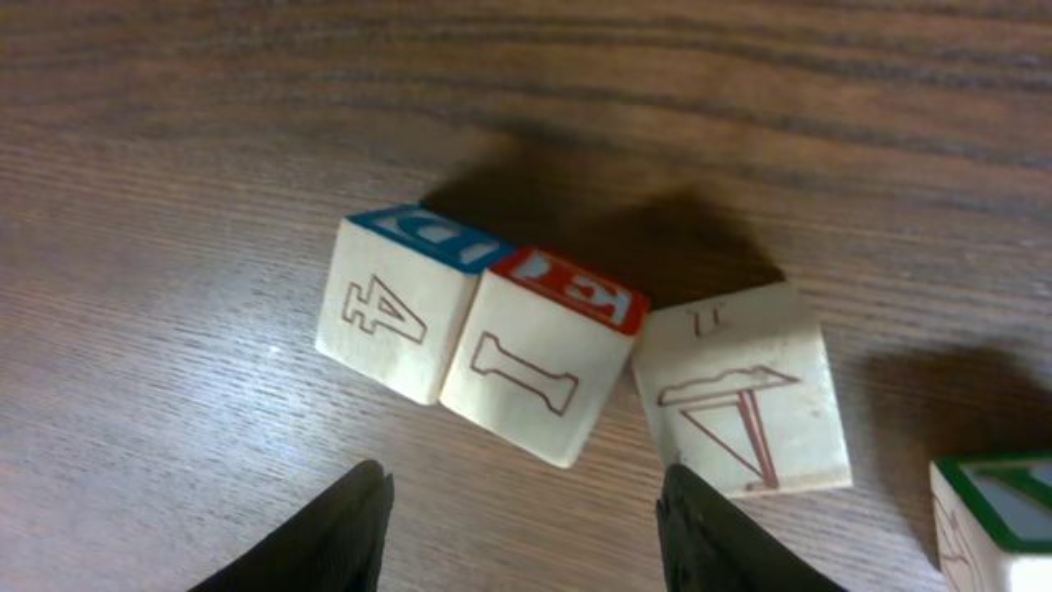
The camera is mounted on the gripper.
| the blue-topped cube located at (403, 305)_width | 1.2 in |
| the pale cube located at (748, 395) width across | 1.2 in |
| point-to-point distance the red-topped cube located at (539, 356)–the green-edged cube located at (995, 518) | 3.3 in |
